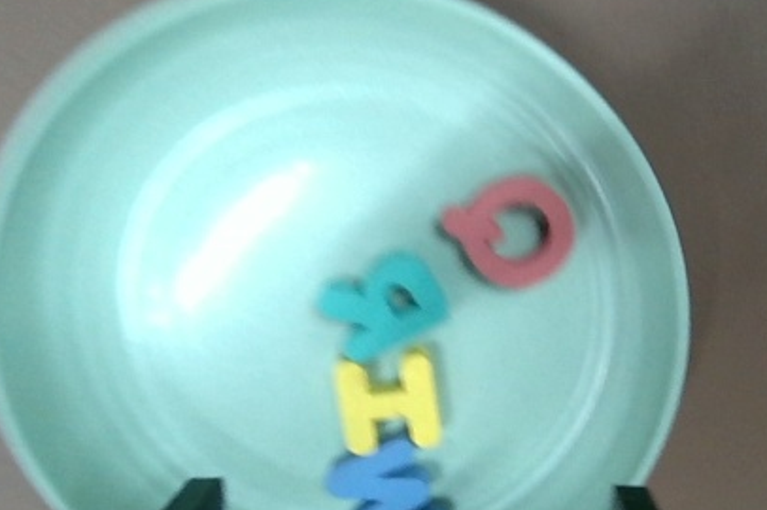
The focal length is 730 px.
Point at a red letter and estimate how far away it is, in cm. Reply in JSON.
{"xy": [473, 225], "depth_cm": 21.2}
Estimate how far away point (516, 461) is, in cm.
23.8
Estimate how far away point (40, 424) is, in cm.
21.6
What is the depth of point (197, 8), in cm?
18.3
